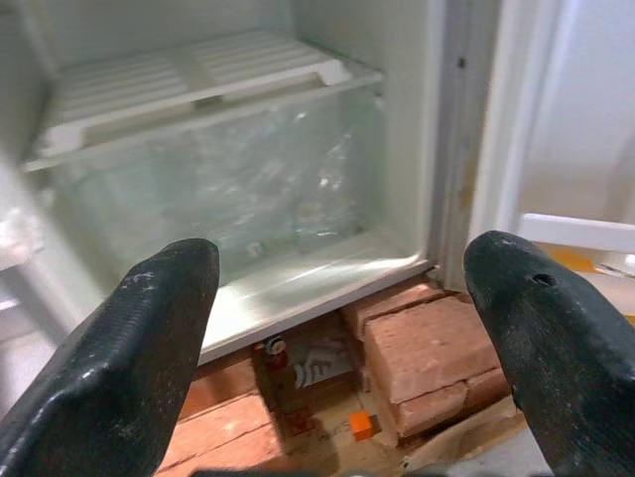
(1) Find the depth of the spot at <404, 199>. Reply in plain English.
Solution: The depth is 53 cm.
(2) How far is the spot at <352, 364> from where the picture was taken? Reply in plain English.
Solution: The camera is 69 cm from the spot at <352, 364>.
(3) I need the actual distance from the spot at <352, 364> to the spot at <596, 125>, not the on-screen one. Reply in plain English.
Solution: approx 50 cm
